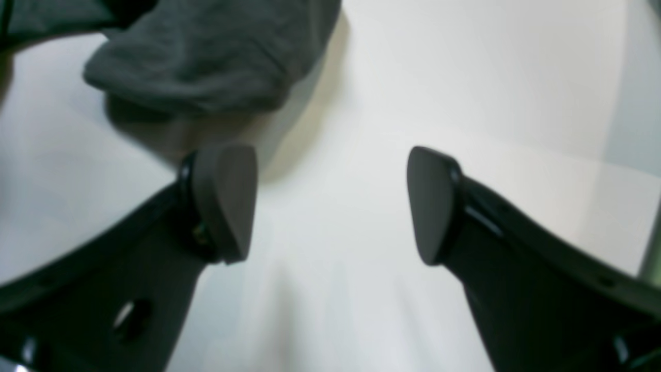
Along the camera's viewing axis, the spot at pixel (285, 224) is 7.2 inches out.
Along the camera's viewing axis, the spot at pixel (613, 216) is 10.1 inches out.
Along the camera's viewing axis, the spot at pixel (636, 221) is 10.3 inches out.
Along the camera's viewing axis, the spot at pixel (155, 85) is 5.1 inches out.
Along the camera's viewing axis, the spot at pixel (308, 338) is 7.1 inches out.
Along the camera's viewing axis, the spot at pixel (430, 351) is 7.9 inches out.
